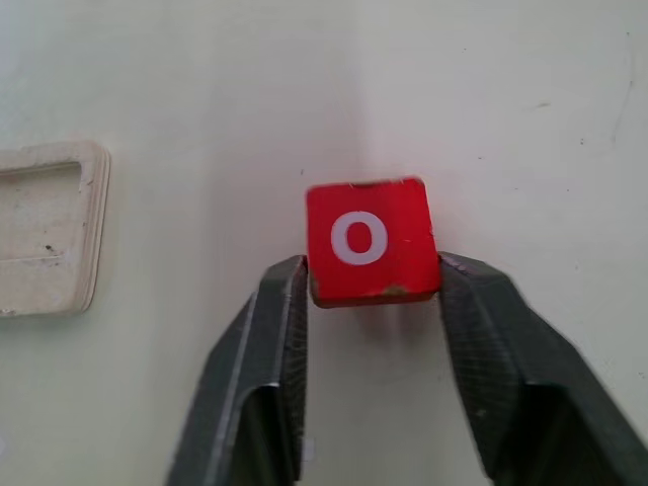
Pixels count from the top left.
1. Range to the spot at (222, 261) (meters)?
0.122 m
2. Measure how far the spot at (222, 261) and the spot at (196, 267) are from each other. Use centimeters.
0.9 cm
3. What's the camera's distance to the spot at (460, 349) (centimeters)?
8.3 cm
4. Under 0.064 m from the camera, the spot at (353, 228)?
nope
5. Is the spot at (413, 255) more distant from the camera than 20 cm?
nope
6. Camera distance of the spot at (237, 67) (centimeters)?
13.9 cm
